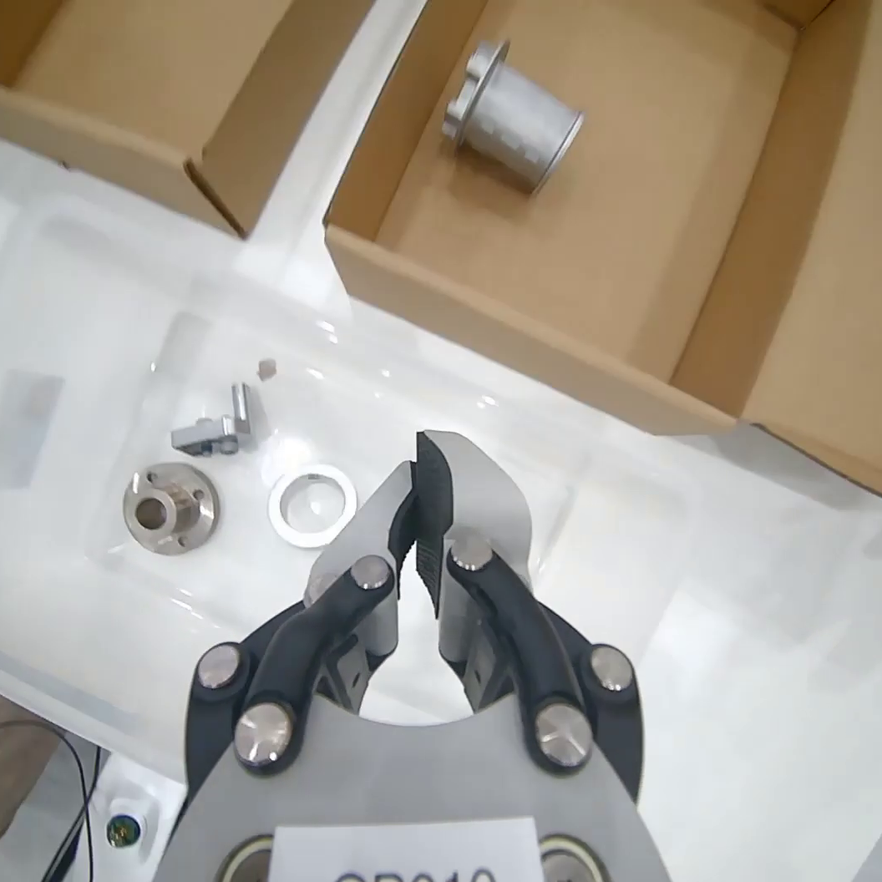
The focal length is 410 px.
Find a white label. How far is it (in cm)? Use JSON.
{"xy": [468, 849], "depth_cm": 4.8}
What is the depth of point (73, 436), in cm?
24.0
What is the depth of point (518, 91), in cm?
19.2
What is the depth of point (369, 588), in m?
0.083
